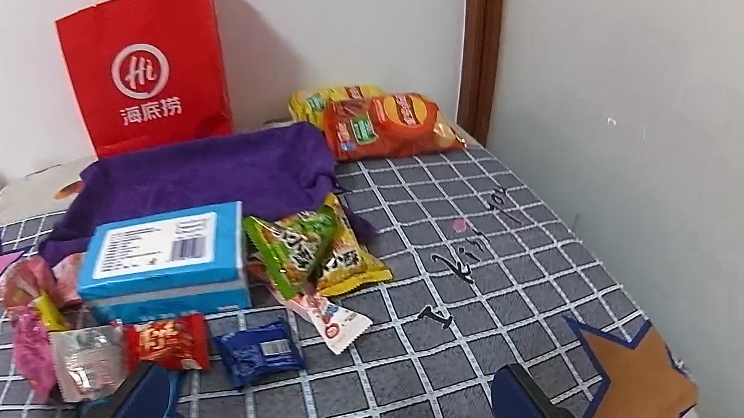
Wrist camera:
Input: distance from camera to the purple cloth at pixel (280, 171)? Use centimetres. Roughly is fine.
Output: 48 cm
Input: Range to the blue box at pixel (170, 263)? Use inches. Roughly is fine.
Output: 12 in
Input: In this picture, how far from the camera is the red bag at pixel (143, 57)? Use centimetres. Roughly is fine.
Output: 42 cm
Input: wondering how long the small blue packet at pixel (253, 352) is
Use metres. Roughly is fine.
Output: 0.06 m
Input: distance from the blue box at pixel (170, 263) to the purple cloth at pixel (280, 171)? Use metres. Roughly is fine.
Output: 0.23 m
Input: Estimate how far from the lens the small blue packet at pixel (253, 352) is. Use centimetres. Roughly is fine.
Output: 28 cm
